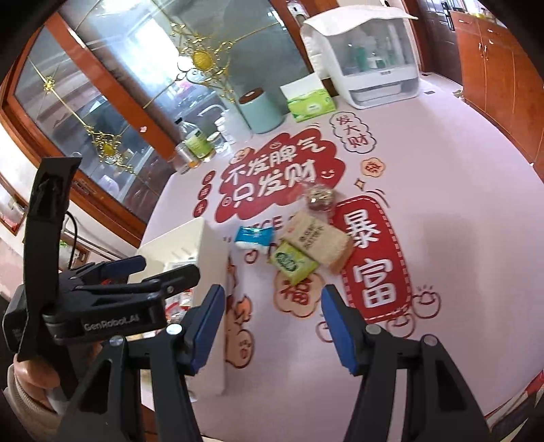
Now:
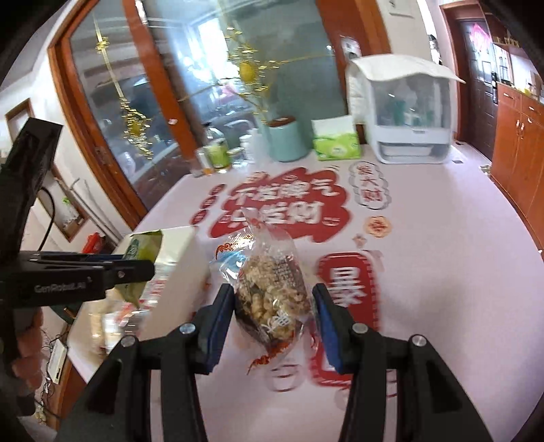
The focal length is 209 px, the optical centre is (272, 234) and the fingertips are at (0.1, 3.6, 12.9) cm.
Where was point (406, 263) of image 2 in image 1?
[409, 194]
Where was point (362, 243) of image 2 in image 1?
[364, 186]
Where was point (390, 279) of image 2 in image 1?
[398, 212]
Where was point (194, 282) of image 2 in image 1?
[219, 269]
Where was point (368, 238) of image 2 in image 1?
[367, 180]
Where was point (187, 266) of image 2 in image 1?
[208, 257]
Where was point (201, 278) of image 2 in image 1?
[225, 263]
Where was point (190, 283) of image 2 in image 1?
[216, 272]
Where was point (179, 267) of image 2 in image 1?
[200, 260]
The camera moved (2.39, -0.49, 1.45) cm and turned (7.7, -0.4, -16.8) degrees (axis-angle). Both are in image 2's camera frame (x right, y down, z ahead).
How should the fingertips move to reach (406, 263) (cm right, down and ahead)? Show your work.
Same point in image 1: (409, 194)
Lens distortion: too large to triangulate
Estimated depth ≈ 27.5 cm
Right of the camera ≈ 20.9 cm
Down from the camera ≈ 4.6 cm
Offset = (right, down, depth) - fingertips = (20.9, 4.6, 27.5) - (0.1, 3.6, 12.9) = (20.8, 1.0, 14.6) cm
Would closing now pinch that exact spot? no
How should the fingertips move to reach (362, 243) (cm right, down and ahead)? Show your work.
Same point in image 1: (364, 186)
Lens distortion: small
Corrected for the turn = (364, 186) rotated by (-7.7, 0.4, 16.8) degrees = (370, 243)
Parallax in x = 370 - 362 = 8 px, too small to triangulate
Estimated depth ≈ 33.0 cm
Right of the camera ≈ 15.3 cm
Down from the camera ≈ 1.5 cm
Offset = (right, down, depth) - fingertips = (15.3, 1.5, 33.0) - (0.1, 3.6, 12.9) = (15.2, -2.1, 20.1) cm
Would closing now pinch that exact spot? no
